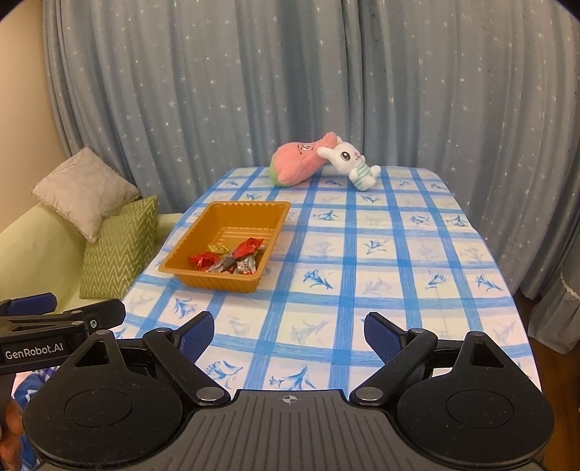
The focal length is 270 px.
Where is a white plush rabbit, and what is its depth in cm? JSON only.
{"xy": [345, 157], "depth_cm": 72.6}
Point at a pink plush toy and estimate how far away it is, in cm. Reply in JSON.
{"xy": [294, 162], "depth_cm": 77.1}
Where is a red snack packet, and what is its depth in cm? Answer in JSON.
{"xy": [252, 244], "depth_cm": 54.9}
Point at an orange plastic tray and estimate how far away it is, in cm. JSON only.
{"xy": [228, 223], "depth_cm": 68.1}
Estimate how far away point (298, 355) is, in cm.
38.4
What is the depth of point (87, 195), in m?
0.96
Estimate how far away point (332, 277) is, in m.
0.51
